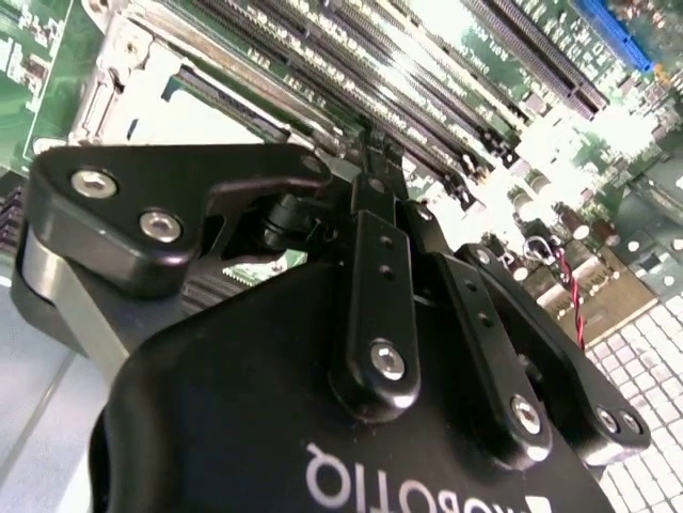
Question: What depth does the camera see the surface at <631, 479> at?
a) 14.1cm
b) 66.2cm
c) 143.7cm
d) 30.5cm
Answer: a

Question: Does the camera see the surface at <316, 291> at a greater distance than the surface at <573, 51>?
a) Yes
b) No
Answer: b

Question: Where along the depth axis is the surface at <321, 22>, counting from the camera?
a) 12.7cm
b) 1.5cm
c) 6.2cm
d) 3.0cm
Answer: a

Question: the surface at <397, 237> or the surface at <67, 455> nearer to camera
a) the surface at <67, 455>
b) the surface at <397, 237>
Answer: b

Question: Depth reading at the surface at <416, 320>?
a) 14.3cm
b) 9.5cm
c) 21.6cm
d) 32.5cm
Answer: b

Question: From the surface at <397, 237>, how far is the surface at <67, 455>?
a) 13.8cm
b) 6.8cm
Answer: a

